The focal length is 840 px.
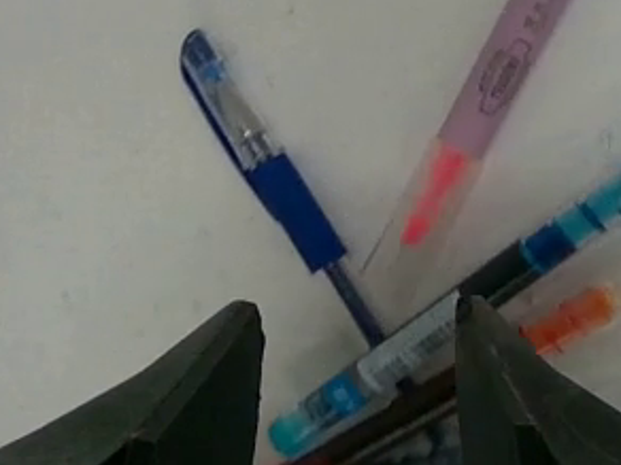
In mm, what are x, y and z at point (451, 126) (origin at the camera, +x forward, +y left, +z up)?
(183, -31, 23)

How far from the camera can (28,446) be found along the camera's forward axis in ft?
0.287

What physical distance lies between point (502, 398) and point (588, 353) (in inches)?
3.61

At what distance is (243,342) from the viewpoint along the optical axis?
12.8cm

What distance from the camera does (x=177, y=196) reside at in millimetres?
217

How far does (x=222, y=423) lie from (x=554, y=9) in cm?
11.2

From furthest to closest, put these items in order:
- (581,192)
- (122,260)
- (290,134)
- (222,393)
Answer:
1. (122,260)
2. (290,134)
3. (581,192)
4. (222,393)

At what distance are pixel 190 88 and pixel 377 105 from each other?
0.047m

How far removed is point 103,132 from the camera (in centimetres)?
22.4

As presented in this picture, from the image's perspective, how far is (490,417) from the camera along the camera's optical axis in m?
0.097

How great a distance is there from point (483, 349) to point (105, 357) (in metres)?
0.147

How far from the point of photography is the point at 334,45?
0.193 m

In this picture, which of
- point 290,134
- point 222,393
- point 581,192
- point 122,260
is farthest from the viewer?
point 122,260

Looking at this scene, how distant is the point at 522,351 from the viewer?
0.111 meters

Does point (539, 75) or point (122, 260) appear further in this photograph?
point (122, 260)

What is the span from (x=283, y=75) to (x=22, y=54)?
0.079 metres

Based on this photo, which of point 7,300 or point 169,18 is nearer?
point 169,18

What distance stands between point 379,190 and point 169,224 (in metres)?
0.059

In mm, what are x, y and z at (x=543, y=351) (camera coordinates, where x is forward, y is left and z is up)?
(179, -50, -26)

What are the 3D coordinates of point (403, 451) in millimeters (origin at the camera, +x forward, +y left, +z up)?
(195, -22, -51)

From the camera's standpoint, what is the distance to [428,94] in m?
0.185

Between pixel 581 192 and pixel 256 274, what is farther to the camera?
pixel 256 274

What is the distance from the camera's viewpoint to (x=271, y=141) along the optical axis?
20.2 centimetres
